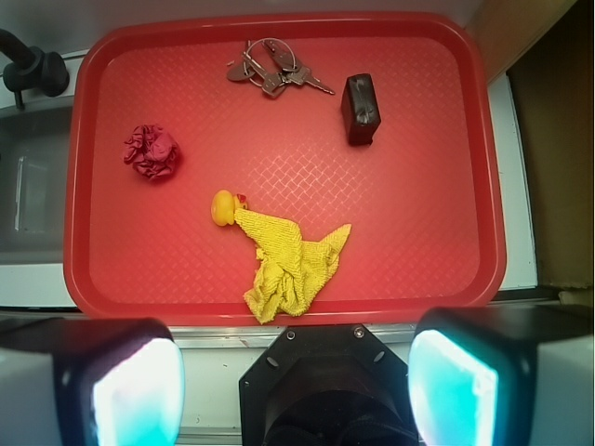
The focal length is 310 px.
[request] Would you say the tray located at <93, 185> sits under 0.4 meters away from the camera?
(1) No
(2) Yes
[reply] 2
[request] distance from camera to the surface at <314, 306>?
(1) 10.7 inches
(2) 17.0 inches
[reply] 1
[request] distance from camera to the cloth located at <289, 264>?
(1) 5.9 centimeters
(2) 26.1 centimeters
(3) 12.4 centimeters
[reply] 2
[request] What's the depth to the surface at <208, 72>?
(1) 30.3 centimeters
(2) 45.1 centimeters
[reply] 1
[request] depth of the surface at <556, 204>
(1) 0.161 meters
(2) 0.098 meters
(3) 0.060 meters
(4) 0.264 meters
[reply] 4
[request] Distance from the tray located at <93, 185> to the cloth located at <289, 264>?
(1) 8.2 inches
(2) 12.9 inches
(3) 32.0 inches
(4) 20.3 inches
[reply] 1
